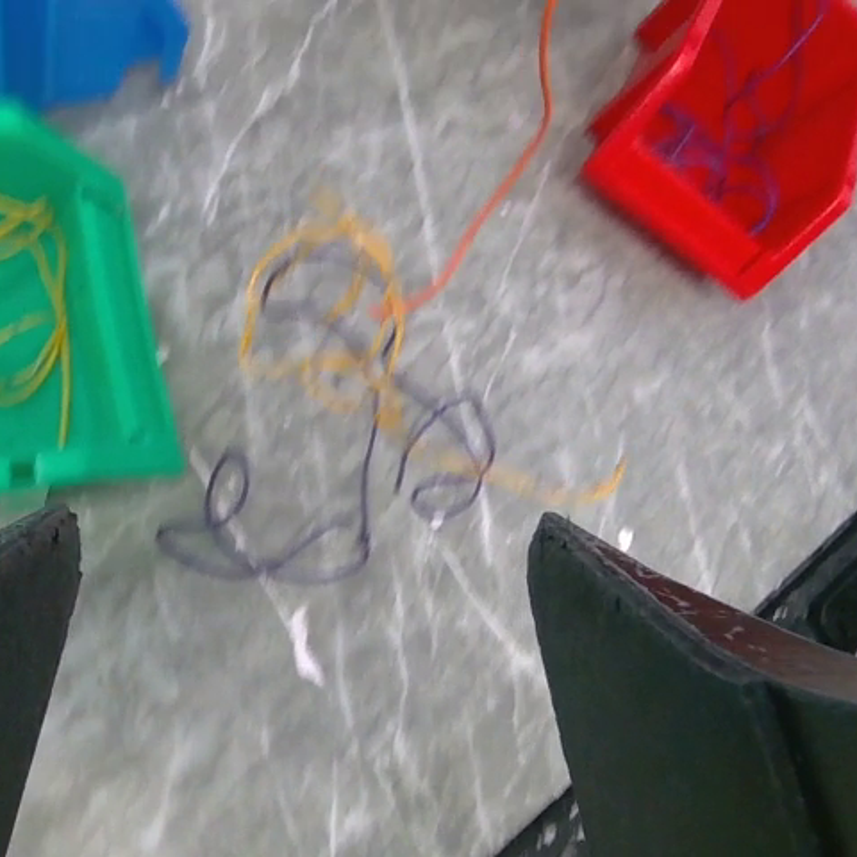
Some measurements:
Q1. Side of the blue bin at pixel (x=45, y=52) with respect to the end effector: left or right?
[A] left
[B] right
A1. [A] left

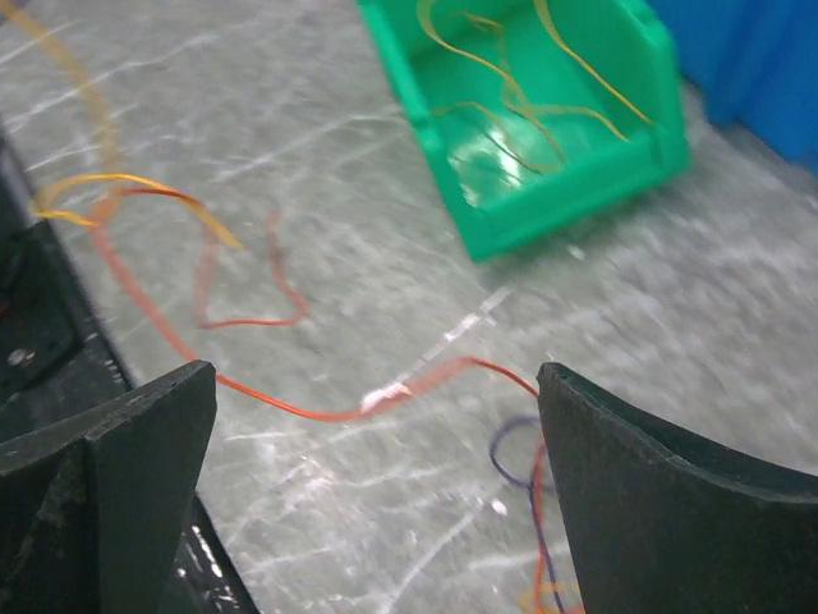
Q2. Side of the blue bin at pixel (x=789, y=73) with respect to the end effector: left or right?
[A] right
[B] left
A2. [A] right

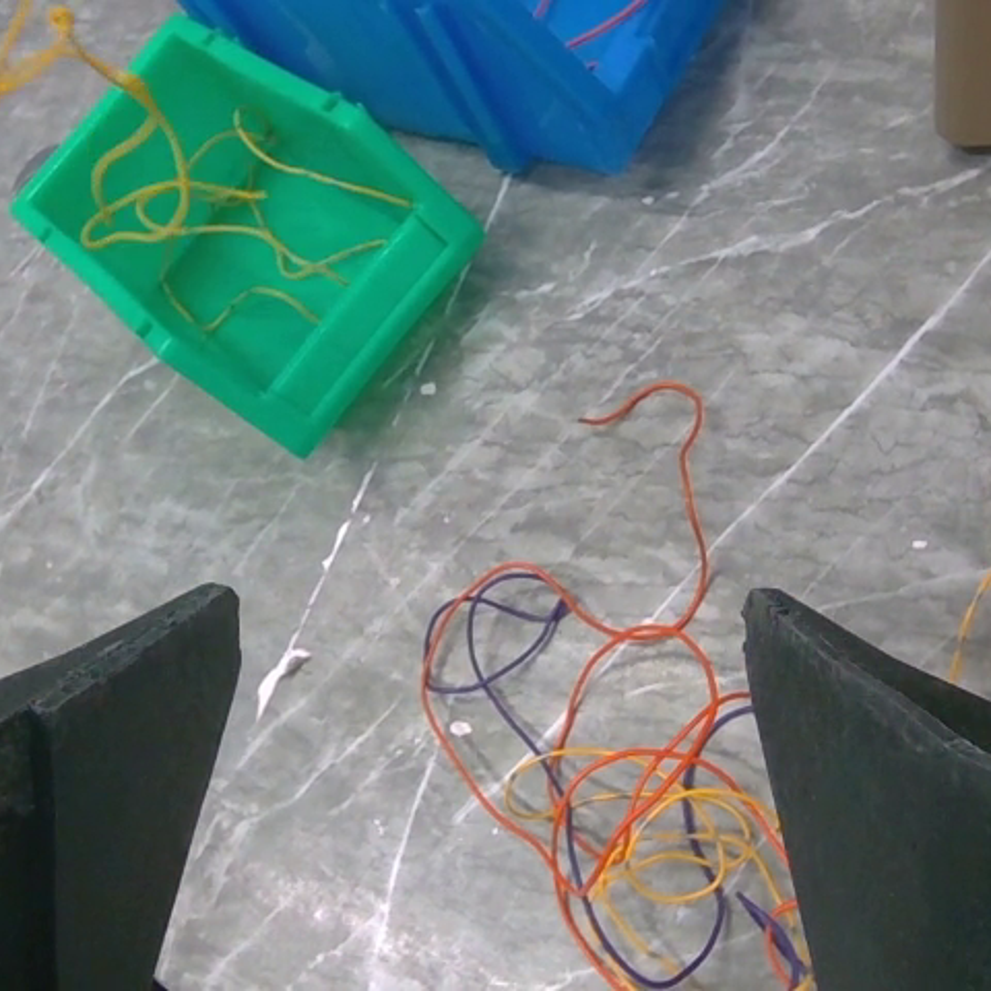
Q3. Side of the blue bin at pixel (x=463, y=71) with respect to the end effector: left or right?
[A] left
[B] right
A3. [A] left

